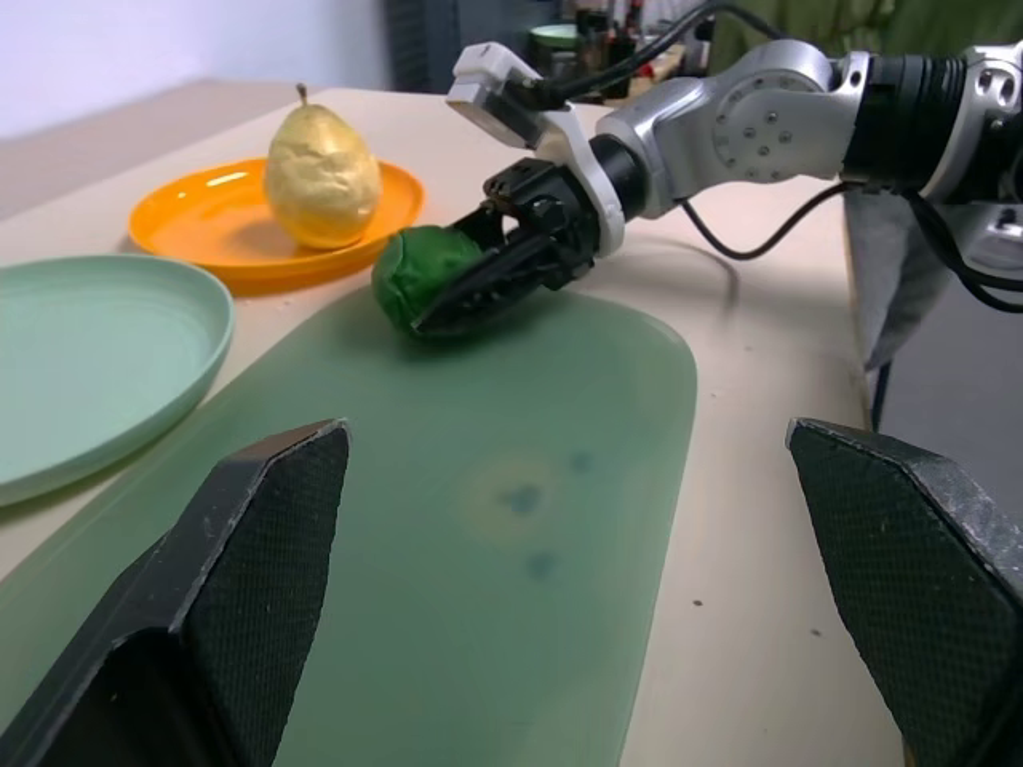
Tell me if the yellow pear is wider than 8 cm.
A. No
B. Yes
A. No
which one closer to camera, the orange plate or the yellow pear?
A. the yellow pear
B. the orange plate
A. the yellow pear
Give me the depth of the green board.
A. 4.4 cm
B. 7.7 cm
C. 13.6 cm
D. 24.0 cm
D. 24.0 cm
